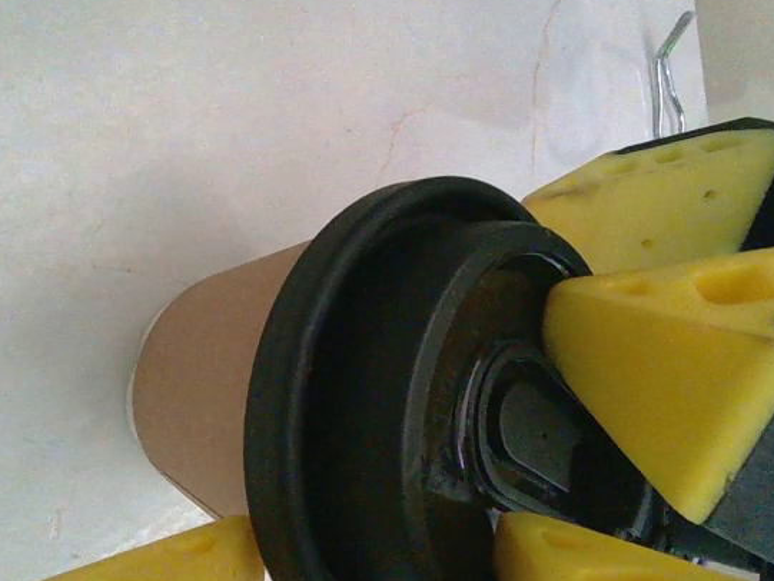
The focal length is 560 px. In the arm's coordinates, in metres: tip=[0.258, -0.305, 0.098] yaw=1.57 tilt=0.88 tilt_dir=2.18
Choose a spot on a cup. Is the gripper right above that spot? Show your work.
Cup: pixel (202, 404)
Where the gripper would land: (376, 542)
Gap right in the picture ≈ -0.012 m
Gap up in the picture ≈ 0.021 m
Picture right, in the arm's axes = (cos(yaw), sin(yaw)) = (cos(1.57), sin(1.57)) = (0.001, 1.000)
Picture up, in the arm's axes = (-sin(yaw), cos(yaw)) = (-1.000, 0.001)
Move = gap right · picture right + gap up · picture up = -0.012 · (0.001, 1.000) + 0.021 · (-1.000, 0.001) = (-0.021, -0.012) m
Goal = tip + move = (0.258, -0.305) + (-0.021, -0.012) = (0.237, -0.317) m
Distance to move = √((-0.021)² + (-0.012)²) = 0.024 m
Lined up (within 0.02 m)? 0.024 ≥ 0.02, so no
